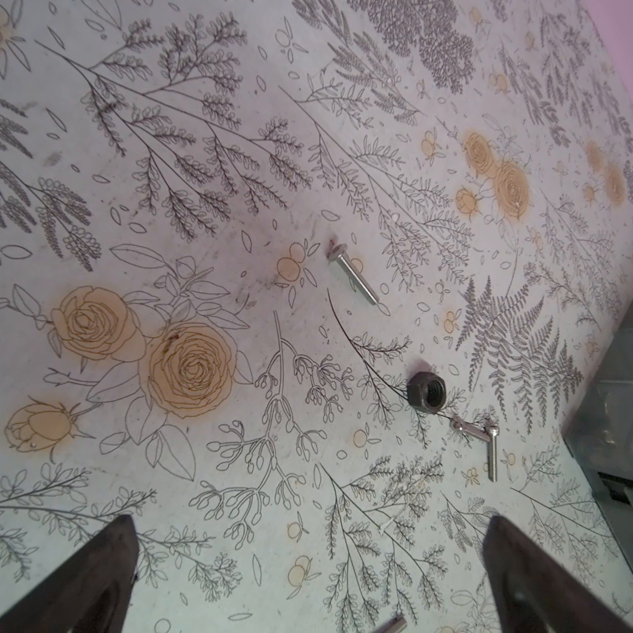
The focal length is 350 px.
More than 0.06m wide: is that true of the black nut? (yes/no)
No.

